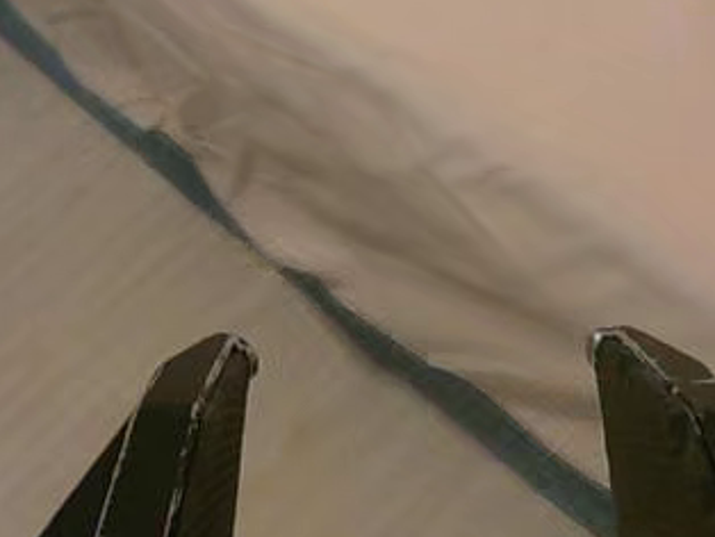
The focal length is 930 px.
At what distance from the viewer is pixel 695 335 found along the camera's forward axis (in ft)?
1.121

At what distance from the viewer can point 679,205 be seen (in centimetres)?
34.9

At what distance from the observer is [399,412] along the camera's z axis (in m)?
0.810

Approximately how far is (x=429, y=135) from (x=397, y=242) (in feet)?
0.308

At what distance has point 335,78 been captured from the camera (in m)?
0.455

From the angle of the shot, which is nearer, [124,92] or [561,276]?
[561,276]

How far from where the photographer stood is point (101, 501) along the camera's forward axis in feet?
0.254

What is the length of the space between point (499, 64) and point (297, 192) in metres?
0.206

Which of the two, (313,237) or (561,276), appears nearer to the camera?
(561,276)

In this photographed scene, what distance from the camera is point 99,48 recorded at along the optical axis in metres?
0.733

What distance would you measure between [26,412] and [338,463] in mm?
323

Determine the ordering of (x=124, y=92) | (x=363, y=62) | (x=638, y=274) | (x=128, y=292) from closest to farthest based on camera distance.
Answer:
(x=638, y=274) → (x=363, y=62) → (x=124, y=92) → (x=128, y=292)

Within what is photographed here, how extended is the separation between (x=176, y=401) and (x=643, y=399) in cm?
4.6

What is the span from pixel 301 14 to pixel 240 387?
385 mm

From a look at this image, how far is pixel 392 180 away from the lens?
452mm

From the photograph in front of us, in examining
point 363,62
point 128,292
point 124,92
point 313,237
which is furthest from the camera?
point 128,292

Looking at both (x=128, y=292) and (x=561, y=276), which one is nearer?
(x=561, y=276)

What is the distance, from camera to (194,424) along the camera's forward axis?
0.085 metres

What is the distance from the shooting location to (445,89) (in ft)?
1.355

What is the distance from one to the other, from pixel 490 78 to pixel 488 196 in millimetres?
52

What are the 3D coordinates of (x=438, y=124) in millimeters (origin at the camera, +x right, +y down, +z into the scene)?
(35, -63, 413)

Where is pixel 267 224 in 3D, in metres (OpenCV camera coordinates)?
(-0.062, -0.030, 0.651)

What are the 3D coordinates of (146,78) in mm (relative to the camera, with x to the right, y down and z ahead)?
(-152, -137, 682)
